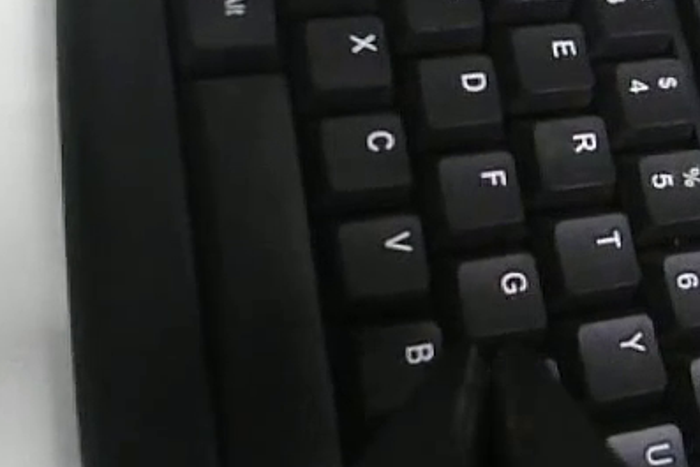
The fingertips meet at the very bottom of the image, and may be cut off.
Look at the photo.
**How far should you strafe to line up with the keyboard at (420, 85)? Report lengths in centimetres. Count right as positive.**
-1.1

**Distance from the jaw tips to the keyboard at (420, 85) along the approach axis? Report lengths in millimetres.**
56

